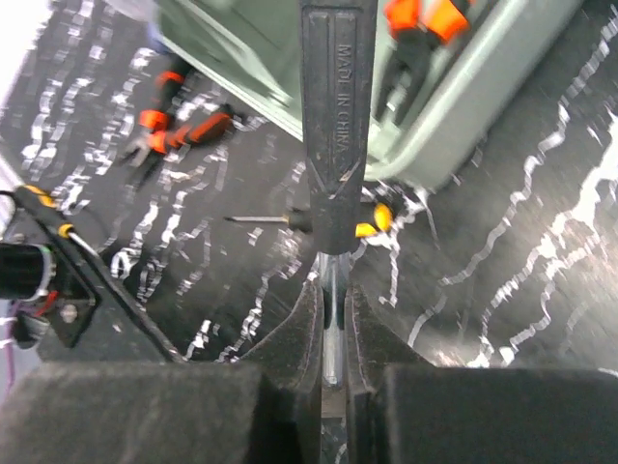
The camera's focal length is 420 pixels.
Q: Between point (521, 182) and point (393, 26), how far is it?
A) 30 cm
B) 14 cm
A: B)
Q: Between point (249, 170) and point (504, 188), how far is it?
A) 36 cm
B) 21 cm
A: B)
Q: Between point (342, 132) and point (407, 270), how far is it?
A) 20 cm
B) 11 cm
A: A)
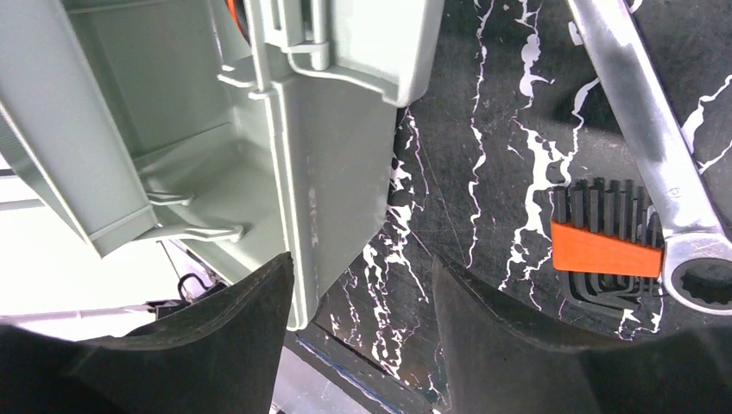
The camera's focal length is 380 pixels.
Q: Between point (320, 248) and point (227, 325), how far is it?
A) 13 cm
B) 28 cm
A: A)
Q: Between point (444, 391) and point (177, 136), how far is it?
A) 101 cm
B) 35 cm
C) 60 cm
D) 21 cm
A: B)
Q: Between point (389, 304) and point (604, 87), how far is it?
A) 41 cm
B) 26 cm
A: B)
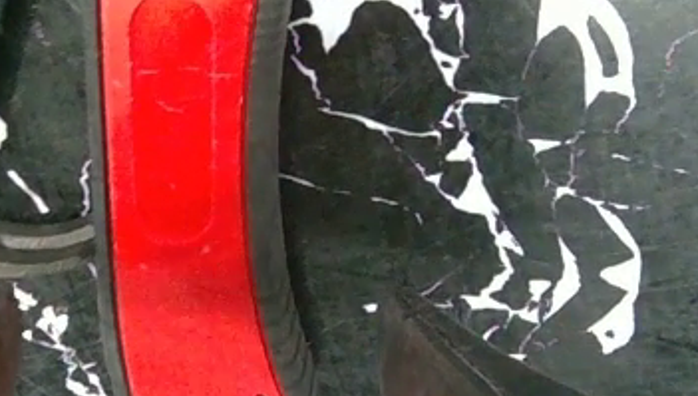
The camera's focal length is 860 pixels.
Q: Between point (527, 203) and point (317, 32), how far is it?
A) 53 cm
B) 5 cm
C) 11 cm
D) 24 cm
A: B)
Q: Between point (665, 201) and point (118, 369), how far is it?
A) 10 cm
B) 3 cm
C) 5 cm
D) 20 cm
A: A)
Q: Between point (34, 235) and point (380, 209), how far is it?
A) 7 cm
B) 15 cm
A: A)
